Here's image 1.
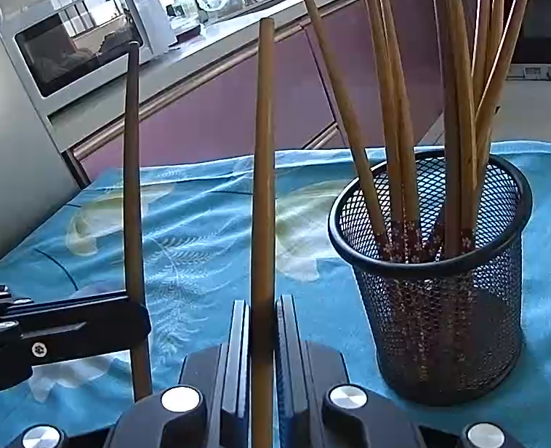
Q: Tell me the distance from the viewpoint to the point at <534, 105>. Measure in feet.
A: 6.0 feet
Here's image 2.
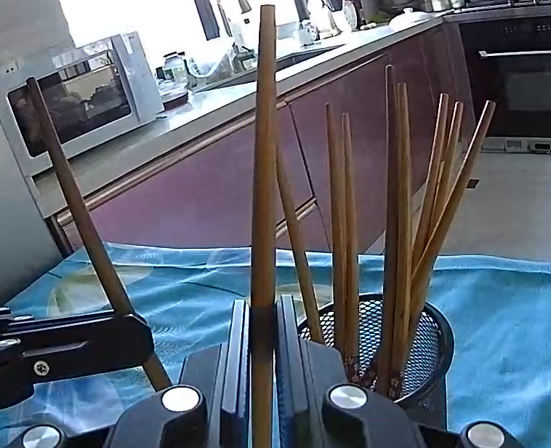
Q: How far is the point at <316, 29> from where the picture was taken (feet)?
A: 7.4 feet
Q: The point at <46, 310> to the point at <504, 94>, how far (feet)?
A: 7.6 feet
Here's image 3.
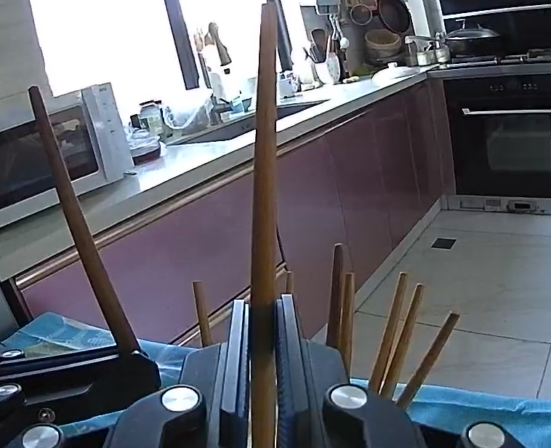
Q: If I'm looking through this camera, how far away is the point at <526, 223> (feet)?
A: 6.7 feet
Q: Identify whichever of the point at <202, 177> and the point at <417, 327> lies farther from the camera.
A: the point at <417, 327>
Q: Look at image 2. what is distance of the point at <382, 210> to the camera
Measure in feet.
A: 5.7 feet
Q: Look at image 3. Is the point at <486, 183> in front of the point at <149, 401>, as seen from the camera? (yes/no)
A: no
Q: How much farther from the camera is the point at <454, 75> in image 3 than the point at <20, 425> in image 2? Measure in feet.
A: 5.7 feet
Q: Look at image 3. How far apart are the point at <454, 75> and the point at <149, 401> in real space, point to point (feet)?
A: 7.7 feet
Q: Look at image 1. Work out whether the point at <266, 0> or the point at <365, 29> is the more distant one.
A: the point at <266, 0>
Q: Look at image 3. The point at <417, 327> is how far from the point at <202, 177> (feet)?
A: 3.3 feet
